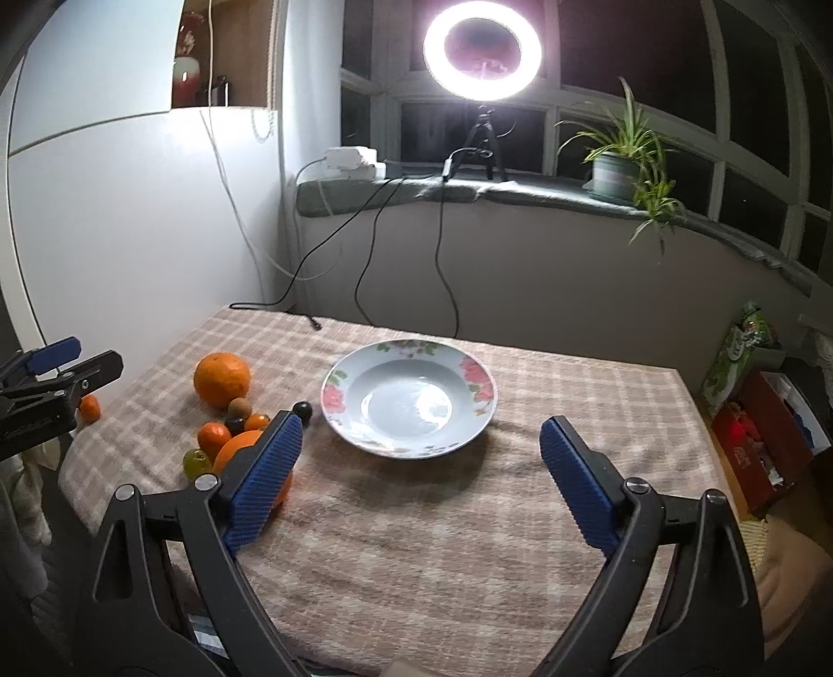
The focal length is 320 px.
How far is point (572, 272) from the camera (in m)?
0.616
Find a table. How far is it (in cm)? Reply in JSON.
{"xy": [469, 573], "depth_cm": 18.3}
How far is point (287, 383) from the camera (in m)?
0.370
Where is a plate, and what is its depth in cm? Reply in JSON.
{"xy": [333, 388], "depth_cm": 32.7}
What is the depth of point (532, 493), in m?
0.244
